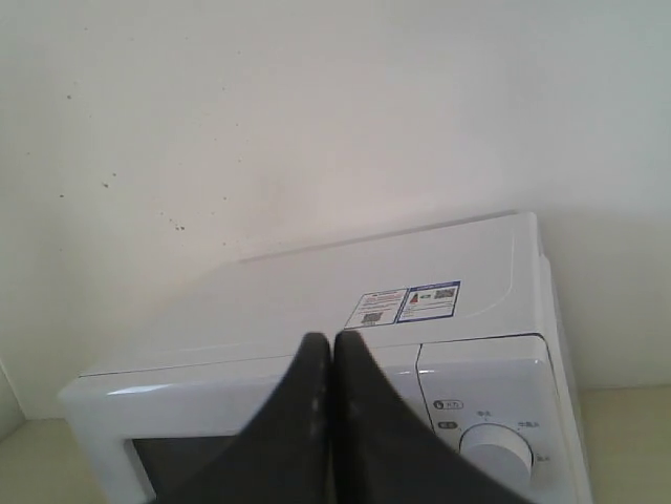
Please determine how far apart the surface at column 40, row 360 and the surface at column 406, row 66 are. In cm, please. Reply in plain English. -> Looks like 87.7 cm.
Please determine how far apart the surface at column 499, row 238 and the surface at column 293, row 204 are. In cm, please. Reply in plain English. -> Looks like 29.2 cm.
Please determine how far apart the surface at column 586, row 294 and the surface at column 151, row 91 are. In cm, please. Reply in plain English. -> Looks like 62.3 cm.
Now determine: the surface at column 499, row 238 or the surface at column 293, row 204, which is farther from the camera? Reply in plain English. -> The surface at column 293, row 204, I'd say.
